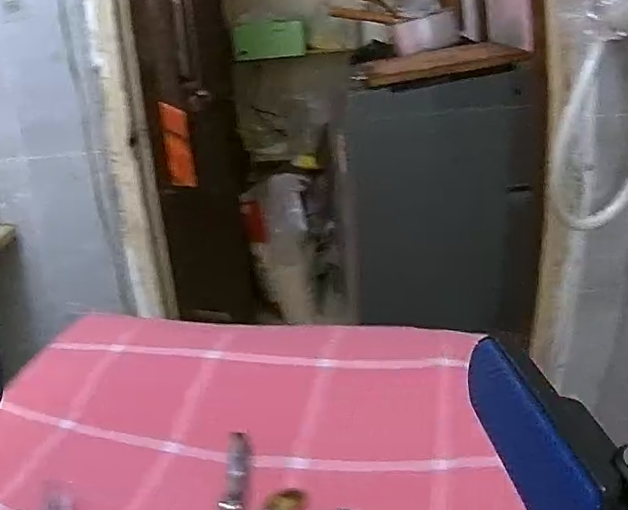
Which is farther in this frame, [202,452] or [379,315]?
[379,315]

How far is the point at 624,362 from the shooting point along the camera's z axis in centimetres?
86.3

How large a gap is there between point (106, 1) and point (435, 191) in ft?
2.601

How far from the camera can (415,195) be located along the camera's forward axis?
47.93 inches

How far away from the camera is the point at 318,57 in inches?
77.32

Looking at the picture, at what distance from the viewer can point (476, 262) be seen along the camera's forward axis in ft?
4.220

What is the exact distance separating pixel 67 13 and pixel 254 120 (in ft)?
4.502

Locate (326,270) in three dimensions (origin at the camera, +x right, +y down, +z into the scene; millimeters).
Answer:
(43, 54, 1949)

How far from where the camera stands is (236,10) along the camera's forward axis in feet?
6.386

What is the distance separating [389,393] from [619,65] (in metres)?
0.573

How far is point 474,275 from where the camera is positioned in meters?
1.302

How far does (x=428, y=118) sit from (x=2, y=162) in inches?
33.62

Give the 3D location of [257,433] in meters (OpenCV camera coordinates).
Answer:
(-0.040, 0.140, 0.418)

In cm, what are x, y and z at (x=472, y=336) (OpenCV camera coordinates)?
(15.1, 8.0, 51.0)

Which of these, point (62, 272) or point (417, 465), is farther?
point (62, 272)

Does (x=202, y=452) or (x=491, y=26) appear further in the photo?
(x=491, y=26)

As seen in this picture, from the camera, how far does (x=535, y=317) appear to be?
0.981 meters

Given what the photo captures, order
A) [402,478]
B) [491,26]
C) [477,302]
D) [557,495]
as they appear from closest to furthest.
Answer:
[557,495], [402,478], [477,302], [491,26]

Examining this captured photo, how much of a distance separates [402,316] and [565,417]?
50.17 inches

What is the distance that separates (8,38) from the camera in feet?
2.436

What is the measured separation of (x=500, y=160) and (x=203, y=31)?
0.941 m

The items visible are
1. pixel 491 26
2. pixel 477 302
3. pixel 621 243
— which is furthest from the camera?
pixel 491 26

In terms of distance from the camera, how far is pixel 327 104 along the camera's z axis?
1999 mm
